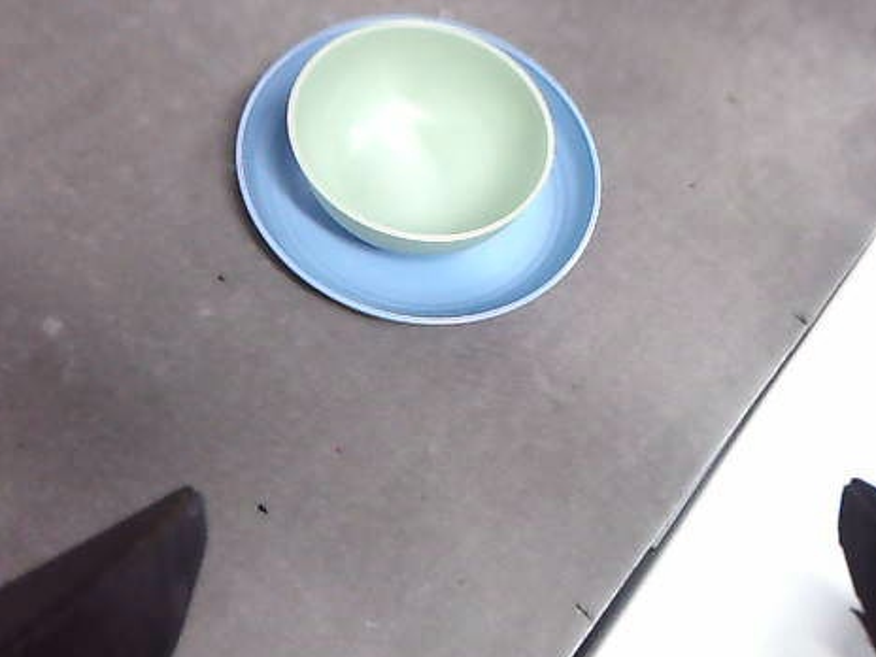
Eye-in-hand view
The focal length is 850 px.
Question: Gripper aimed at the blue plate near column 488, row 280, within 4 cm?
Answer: no

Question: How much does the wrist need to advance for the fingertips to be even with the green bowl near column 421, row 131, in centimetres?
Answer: 39.5

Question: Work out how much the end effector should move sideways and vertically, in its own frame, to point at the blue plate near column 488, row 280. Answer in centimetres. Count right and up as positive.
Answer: [-2.2, -8.2]

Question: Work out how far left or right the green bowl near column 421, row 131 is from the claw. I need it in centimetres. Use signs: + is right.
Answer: -6.1

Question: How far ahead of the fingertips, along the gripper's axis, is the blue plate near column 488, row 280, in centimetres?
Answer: 33.7

